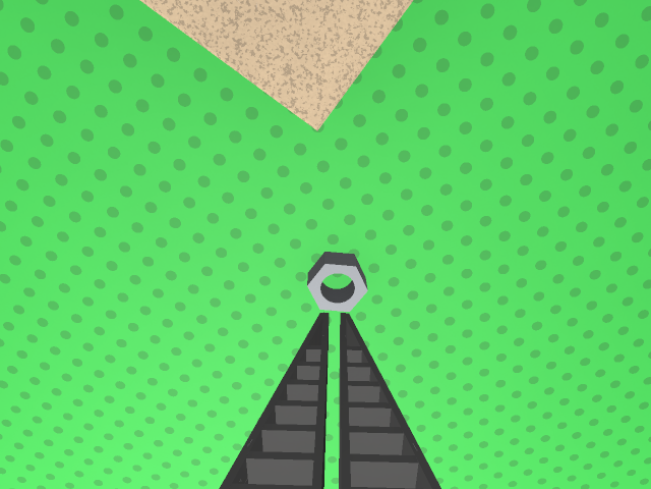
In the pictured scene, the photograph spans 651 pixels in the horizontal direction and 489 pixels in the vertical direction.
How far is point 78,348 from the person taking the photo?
0.208 meters

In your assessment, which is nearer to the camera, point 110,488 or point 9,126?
point 9,126

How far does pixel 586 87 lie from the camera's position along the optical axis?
0.541 ft

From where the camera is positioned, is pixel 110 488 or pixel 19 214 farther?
pixel 110 488

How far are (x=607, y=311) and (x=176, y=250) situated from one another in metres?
0.170

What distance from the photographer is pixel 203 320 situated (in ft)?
0.664

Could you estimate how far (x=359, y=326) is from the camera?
0.204 meters

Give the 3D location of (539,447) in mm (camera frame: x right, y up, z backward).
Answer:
(98, -93, -234)

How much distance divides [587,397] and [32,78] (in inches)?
9.71

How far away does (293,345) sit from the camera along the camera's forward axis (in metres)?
0.208

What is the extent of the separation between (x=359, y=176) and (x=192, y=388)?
0.382ft

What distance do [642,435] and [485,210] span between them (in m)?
0.140

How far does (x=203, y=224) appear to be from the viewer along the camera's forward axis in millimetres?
185

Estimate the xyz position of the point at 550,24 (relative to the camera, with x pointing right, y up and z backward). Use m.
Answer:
(0.069, 0.068, -0.157)

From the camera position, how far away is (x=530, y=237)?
0.188 m

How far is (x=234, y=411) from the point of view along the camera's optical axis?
223 millimetres

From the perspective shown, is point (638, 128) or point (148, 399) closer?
point (638, 128)
